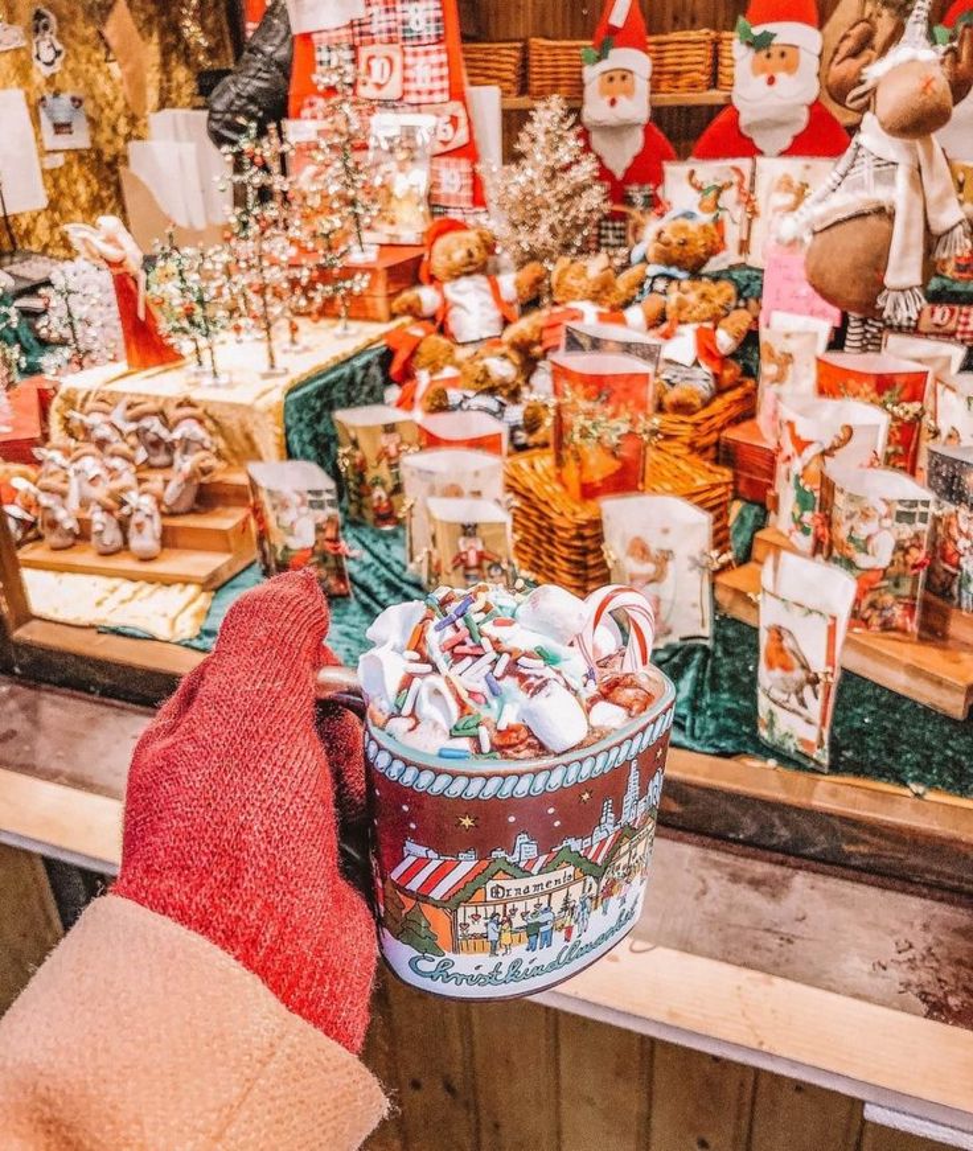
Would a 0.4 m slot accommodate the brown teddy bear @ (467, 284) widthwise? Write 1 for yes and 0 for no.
1
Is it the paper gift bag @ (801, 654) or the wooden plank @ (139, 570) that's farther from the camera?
the wooden plank
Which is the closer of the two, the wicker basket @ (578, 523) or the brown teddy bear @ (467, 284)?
the wicker basket
